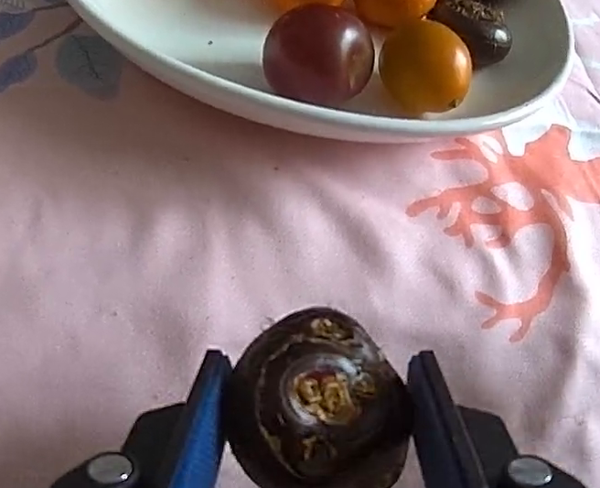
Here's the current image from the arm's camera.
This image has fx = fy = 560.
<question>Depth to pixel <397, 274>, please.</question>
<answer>19.0 centimetres</answer>
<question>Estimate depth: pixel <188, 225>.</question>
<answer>18.2 centimetres</answer>
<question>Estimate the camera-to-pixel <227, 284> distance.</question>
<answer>17.5 centimetres</answer>
